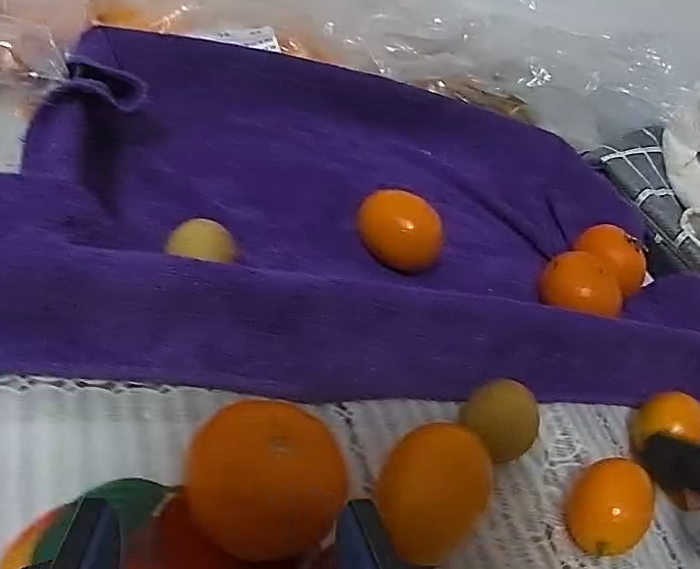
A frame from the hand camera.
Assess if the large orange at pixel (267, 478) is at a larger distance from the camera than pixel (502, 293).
no
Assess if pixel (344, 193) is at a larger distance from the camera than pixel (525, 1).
no
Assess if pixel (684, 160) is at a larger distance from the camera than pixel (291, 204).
yes
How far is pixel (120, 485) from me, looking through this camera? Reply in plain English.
Maybe 13.7 cm.
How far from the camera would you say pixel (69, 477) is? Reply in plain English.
The depth is 13.3 cm.
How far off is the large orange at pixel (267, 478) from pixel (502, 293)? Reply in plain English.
They're about 17.6 cm apart.
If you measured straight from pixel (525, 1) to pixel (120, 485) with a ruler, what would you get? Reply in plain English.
It's about 41.9 cm.
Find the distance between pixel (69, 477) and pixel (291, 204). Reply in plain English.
Close to 15.8 cm.
